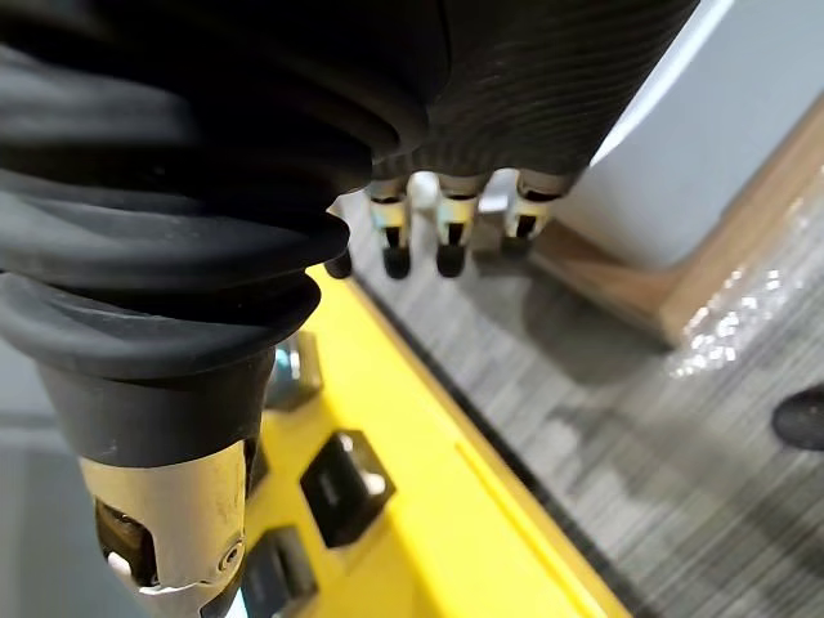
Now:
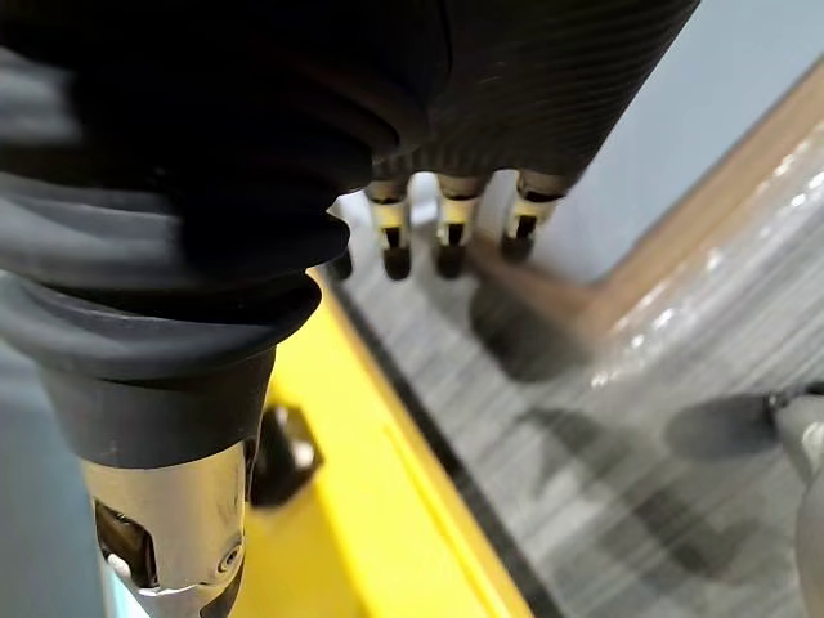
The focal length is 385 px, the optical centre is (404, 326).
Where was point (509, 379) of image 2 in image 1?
[576, 382]
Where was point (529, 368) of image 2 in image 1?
[598, 370]
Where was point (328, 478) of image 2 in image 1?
[401, 506]
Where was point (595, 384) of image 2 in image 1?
[682, 377]
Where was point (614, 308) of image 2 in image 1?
[693, 292]
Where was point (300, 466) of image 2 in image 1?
[372, 497]
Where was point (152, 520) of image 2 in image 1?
on the gripper
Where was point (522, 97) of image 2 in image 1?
on the gripper
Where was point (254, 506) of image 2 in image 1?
[325, 542]
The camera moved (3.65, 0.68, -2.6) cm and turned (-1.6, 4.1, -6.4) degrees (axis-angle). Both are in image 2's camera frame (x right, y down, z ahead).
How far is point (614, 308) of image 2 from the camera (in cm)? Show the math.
Same point in image 1: (693, 292)
Lens distortion: small
Without the rotation = (693, 292) rotated by (1.6, -4.1, 6.4) degrees = (655, 313)
Parallax in x = 655 - 614 = 41 px
Pixels from centre = 655 - 404 = 251 px
Depth = (focal length * move right - pixels from centre * move ahead) / parallax = (385 * 3.65 - 251 * (-2.6)) / 41 = (1405.25 - (-652.6)) / 41 = 2057.85 / 41 = 50.2 cm
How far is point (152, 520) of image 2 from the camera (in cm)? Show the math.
Same point in image 1: it moves with the camera, so can't triangulate
Depth: about 7.1 cm
